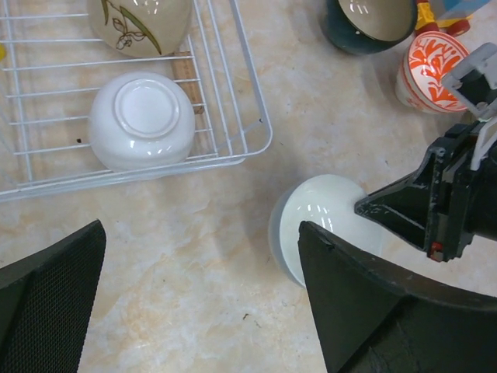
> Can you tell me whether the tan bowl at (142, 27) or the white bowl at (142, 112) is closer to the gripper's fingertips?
white bowl
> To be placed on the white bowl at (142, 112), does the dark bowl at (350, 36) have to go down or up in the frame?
down
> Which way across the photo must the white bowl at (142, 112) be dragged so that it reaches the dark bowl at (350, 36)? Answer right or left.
right
